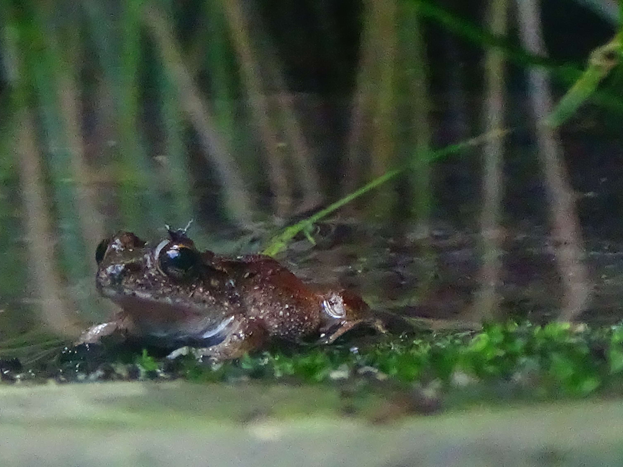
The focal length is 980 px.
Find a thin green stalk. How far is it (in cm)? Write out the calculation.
Position in the image: (368, 187)
Opposite edges: (264, 249), (503, 129)
Size in pixels = √((503 - 264)² + (249 - 129)²) = 267 px
Actual size ≈ 4.9 cm
Depth = focal length × actual size / size in pixels = 980 × 4.9 / 267 = 18.0 cm
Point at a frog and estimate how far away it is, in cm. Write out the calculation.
Position in the image: (212, 299)
Opposite edges: (95, 282), (382, 324)
Size in pixels = √((382 - 95)² + (324 - 282)²) = 290 px
Actual size ≈ 4.5 cm
Depth = focal length × actual size / size in pixels = 980 × 4.5 / 290 = 15.2 cm
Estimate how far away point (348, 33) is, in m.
0.214
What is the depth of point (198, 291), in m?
0.153
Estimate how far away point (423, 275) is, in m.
0.170
